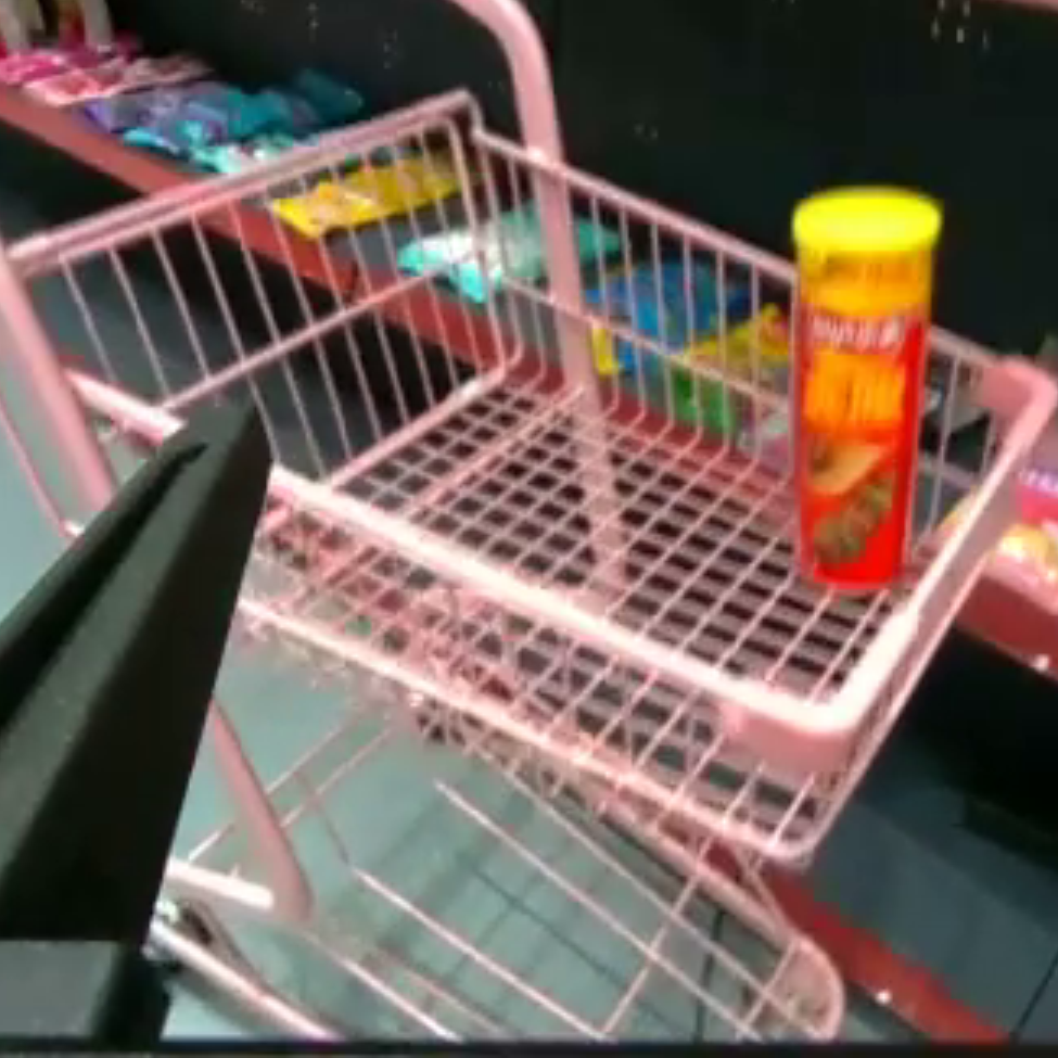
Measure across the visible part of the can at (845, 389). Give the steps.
True span ≈ 6.1 cm
Edges: (795, 389), (922, 389)
Span in pixels = 922 − 795 = 127 px
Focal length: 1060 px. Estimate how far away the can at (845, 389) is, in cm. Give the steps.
Distance from the camera = focal length × true span / span in pixels = 1060 × 6.1 / 127 = 50.9 cm
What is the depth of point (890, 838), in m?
1.035
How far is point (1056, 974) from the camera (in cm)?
94.3
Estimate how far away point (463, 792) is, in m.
1.126
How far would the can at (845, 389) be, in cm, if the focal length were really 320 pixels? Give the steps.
Distance from the camera = focal length × true span / span in pixels = 320 × 6.1 / 127 = 15.4 cm
